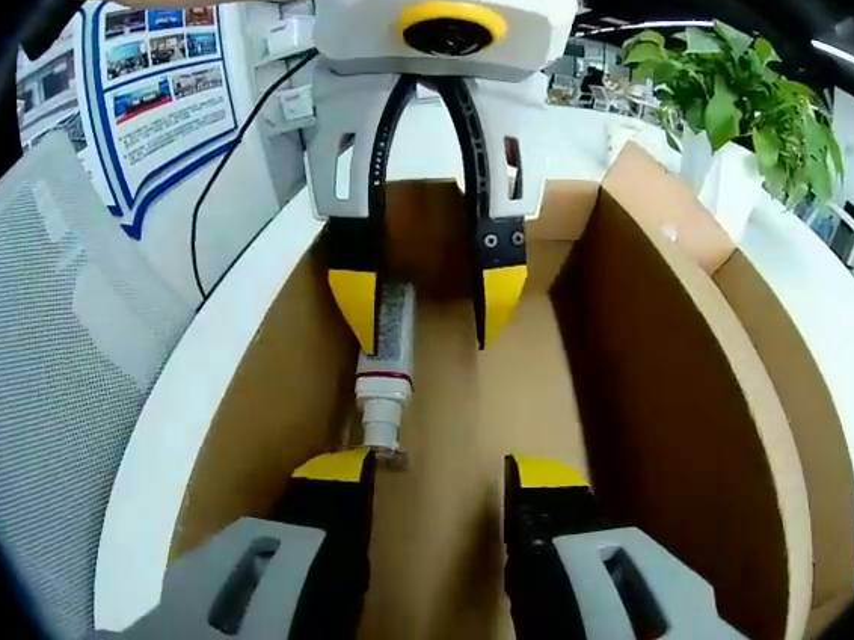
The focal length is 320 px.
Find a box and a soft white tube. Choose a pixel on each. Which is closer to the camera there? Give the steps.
Box: at (649, 364), depth ≈ 11.7 cm
Soft white tube: at (385, 375), depth ≈ 15.4 cm
Compare the depths: 11.7 < 15.4
Closer: box
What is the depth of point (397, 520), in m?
0.123
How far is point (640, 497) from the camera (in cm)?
10.0
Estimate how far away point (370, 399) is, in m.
0.145
